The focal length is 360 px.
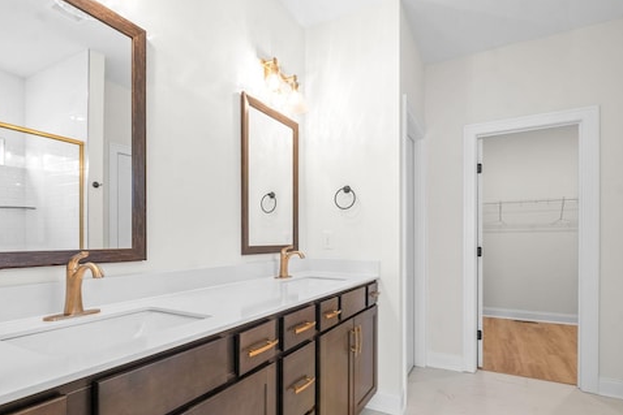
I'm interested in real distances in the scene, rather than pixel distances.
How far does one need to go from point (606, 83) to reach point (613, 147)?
46 centimetres

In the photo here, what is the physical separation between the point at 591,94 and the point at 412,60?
1295mm

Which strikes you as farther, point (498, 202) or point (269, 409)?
point (498, 202)

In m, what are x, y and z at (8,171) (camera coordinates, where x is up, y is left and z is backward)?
(0.10, 0.88, -1.09)

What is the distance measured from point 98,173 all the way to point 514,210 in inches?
186

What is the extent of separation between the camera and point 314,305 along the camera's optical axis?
150 centimetres

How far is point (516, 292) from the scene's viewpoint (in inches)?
179

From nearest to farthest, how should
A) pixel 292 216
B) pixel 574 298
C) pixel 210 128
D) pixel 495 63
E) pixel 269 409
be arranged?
pixel 269 409 < pixel 210 128 < pixel 292 216 < pixel 495 63 < pixel 574 298

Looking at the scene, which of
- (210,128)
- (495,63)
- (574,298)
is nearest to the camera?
(210,128)

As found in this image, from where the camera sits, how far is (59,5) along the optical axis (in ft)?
4.15

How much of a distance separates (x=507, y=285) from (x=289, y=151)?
3728 millimetres

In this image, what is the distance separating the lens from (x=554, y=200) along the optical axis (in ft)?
14.4

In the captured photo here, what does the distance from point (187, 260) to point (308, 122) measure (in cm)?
142

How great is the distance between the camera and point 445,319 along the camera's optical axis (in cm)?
296

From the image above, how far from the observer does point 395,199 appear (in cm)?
227

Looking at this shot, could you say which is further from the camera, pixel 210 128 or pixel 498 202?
pixel 498 202

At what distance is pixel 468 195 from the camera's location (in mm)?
2917

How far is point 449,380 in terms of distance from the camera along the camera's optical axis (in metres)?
2.66

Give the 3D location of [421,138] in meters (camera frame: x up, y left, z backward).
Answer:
(0.58, -0.95, -3.14)

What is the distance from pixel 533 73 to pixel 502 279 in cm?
279

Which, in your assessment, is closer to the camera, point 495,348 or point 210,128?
point 210,128

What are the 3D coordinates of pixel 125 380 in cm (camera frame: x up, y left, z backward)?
(-37, 39, -74)

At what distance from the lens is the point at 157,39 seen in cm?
157
